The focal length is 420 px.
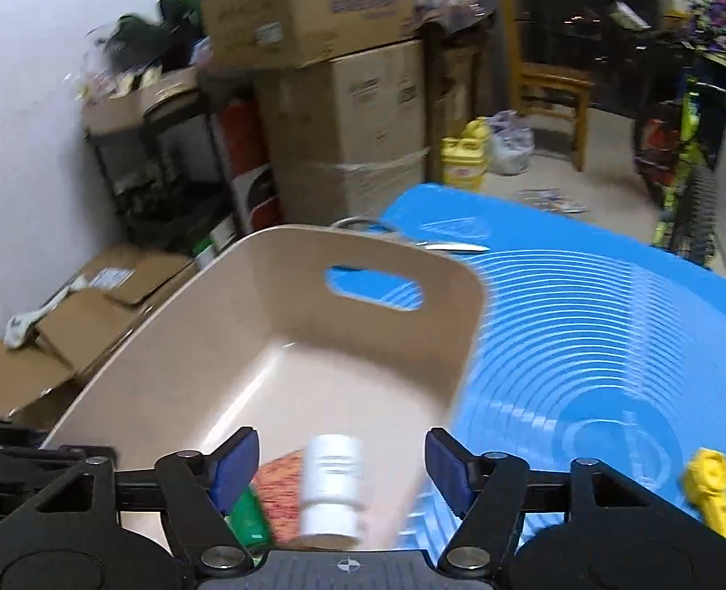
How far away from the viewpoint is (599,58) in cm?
228.0

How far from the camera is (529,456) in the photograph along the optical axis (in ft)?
0.94

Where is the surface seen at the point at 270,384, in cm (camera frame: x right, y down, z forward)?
(-8.3, 7.9, 36.0)

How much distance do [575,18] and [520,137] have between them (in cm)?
161.8

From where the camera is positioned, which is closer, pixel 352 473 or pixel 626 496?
pixel 626 496

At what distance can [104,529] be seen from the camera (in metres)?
0.05

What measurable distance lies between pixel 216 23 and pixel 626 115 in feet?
9.52

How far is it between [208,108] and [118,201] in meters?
0.39

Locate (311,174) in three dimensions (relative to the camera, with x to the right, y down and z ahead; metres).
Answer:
(-0.128, -0.303, 1.013)

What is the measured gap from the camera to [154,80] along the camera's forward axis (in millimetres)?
765

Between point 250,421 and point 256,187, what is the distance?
900mm

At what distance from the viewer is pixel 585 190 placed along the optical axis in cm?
155.8

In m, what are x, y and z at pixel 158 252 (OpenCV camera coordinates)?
(-0.537, -0.125, 1.006)

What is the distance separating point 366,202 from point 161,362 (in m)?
0.85

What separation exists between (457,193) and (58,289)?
1073 mm

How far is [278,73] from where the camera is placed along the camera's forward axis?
0.86 meters

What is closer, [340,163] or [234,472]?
[234,472]

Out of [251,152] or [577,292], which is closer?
[577,292]

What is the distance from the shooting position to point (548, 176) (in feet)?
5.47

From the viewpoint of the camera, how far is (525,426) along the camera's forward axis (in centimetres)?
30.9

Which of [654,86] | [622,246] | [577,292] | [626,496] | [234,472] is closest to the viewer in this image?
[626,496]

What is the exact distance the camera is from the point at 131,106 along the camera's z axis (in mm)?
740

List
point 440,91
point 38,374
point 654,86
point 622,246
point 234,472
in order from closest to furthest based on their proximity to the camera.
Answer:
point 234,472, point 622,246, point 38,374, point 440,91, point 654,86
